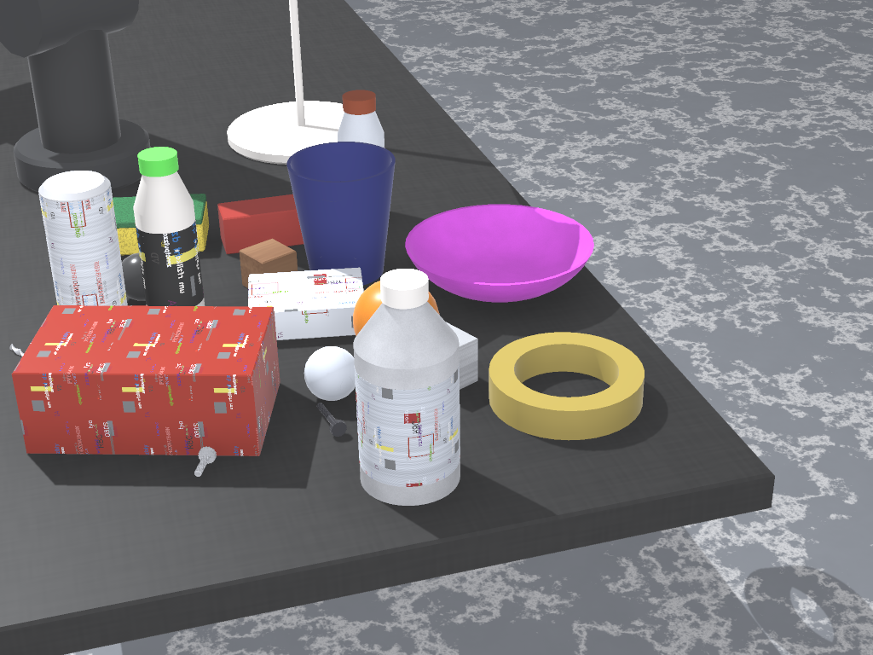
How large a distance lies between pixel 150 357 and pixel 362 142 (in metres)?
0.33

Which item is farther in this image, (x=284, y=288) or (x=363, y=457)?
(x=284, y=288)

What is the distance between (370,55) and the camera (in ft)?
5.70

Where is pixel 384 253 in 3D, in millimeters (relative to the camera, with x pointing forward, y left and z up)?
(1192, 45, 63)

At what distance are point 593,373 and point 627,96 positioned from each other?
105.17 inches

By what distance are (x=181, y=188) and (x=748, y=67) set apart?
2973mm

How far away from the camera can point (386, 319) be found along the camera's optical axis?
0.86 meters

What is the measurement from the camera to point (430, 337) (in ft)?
2.84

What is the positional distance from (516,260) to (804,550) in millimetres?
946

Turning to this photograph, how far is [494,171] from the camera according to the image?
4.592 feet

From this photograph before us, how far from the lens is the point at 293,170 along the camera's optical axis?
3.835 ft

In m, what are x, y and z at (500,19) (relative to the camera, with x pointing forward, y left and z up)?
(4.241, -0.196, 0.937)

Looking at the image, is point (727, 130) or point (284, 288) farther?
point (727, 130)

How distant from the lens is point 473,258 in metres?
1.22

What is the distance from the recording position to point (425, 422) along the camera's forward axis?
879 millimetres

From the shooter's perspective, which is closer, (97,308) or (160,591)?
(160,591)

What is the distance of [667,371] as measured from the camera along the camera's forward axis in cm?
105.2
